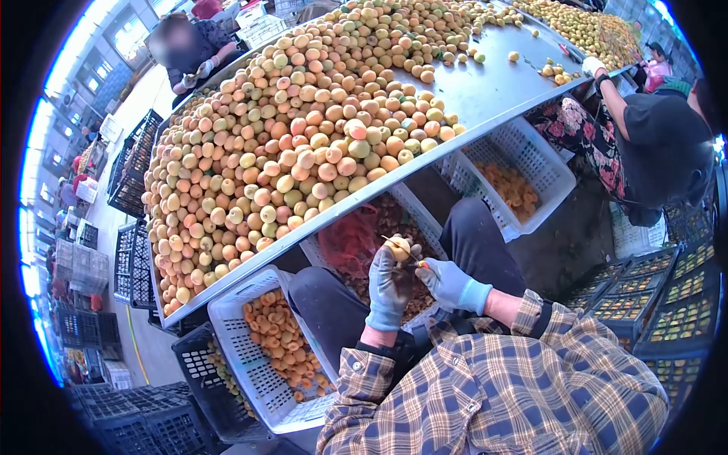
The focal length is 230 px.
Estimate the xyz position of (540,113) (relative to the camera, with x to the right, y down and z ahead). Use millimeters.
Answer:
(617, -403, 657)

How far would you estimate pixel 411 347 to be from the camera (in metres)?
0.388

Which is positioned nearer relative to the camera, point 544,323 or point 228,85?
point 544,323

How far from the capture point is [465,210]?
1.505 feet

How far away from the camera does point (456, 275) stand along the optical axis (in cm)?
36.4

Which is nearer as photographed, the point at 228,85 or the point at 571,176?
the point at 228,85

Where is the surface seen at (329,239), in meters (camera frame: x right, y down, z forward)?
(-0.152, 0.063, 0.726)

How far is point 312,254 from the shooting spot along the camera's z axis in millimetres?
682

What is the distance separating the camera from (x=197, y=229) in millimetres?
478

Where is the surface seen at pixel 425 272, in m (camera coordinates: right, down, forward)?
(0.078, 0.086, 0.370)

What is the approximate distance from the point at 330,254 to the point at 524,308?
1.882 ft

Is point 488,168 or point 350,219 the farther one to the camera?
point 488,168

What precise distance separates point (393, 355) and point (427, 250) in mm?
506

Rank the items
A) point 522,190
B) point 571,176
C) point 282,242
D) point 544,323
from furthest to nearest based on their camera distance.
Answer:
1. point 522,190
2. point 571,176
3. point 282,242
4. point 544,323

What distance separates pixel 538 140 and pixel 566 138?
12.0 cm

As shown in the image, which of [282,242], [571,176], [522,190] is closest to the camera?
[282,242]

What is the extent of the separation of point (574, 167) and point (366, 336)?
48.85 inches

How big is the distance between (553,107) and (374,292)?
0.836 metres

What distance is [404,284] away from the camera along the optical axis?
0.401 metres

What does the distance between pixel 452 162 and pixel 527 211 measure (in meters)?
0.383

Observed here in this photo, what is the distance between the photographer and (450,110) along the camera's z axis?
610 mm

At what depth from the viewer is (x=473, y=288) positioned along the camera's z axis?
0.345 m

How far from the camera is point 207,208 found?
503mm
